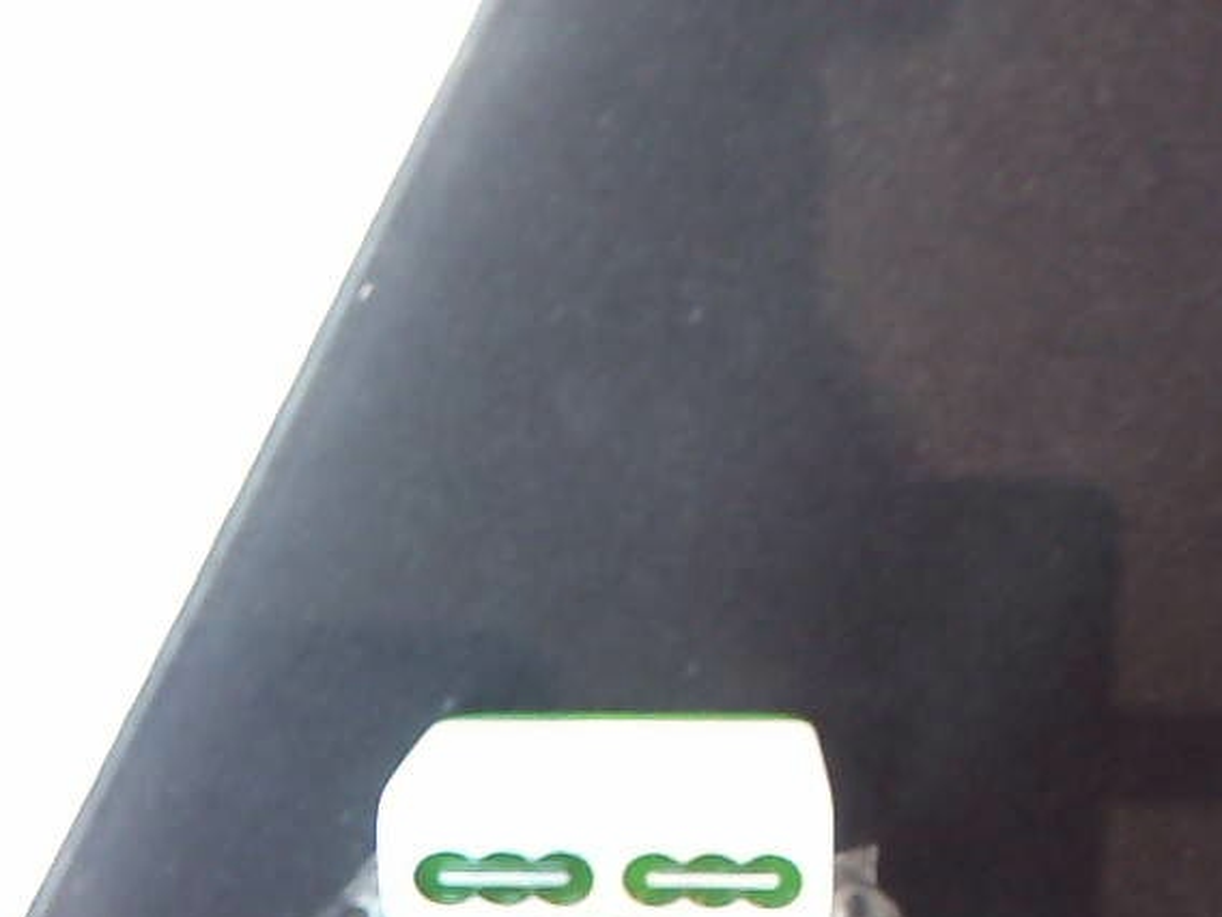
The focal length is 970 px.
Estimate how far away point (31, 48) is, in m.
0.10
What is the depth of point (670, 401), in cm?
10.6
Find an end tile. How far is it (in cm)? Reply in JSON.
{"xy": [607, 903], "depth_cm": 9.2}
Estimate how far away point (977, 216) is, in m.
0.10
